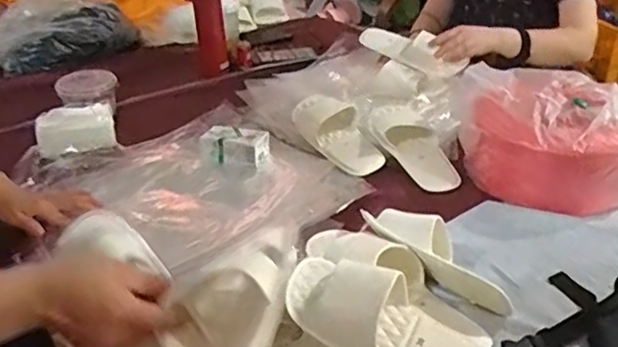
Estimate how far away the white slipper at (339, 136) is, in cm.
114.1
